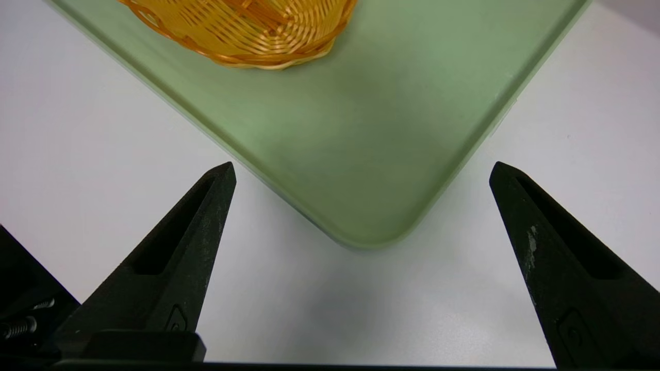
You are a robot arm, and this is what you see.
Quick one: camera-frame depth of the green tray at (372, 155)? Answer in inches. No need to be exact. about 8 inches
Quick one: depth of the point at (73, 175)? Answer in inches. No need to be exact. about 9 inches
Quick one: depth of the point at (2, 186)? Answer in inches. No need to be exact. about 9 inches
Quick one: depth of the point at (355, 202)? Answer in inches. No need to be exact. about 8 inches
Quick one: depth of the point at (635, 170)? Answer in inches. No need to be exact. about 8 inches
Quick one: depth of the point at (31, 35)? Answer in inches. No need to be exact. about 10 inches
